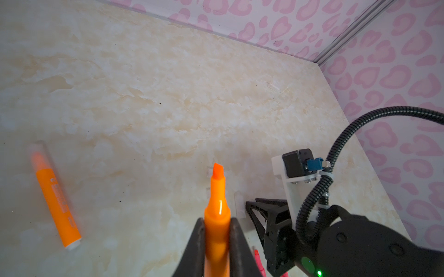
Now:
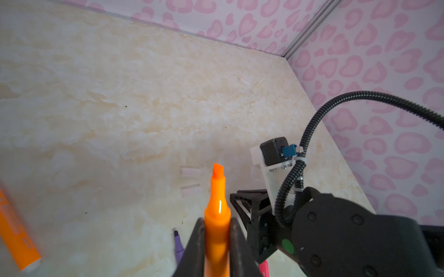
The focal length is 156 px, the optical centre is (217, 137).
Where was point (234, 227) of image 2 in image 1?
on the gripper
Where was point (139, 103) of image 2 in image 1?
[172, 101]
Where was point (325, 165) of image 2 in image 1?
[356, 182]
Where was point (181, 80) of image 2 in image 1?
[212, 81]
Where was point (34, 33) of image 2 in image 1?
[87, 30]
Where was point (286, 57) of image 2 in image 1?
[318, 63]
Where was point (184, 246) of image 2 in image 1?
hidden
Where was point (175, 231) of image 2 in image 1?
hidden
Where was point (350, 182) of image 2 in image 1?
[384, 204]
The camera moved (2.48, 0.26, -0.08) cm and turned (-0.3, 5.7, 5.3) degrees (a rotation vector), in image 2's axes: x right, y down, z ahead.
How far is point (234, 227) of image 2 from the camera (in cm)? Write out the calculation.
Match in image 1: it moves with the camera, so can't triangulate
Depth by eye ≈ 8.3 cm
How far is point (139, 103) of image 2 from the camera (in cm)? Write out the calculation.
Match in image 1: (172, 101)
Lens distortion: small
Without the rotation = (172, 101) rotated by (0.3, -5.7, -5.3) degrees = (151, 104)
Parallax in x = 151 - 139 = 12 px
Pixels from centre = 151 - 217 = -66 px
Depth = (focal length * move right - pixels from centre * move ahead) / parallax = (156 * 2.48 - (-66) * (-0.08)) / 12 = (386.88 - 5.28) / 12 = 381.6 / 12 = 31.8 cm
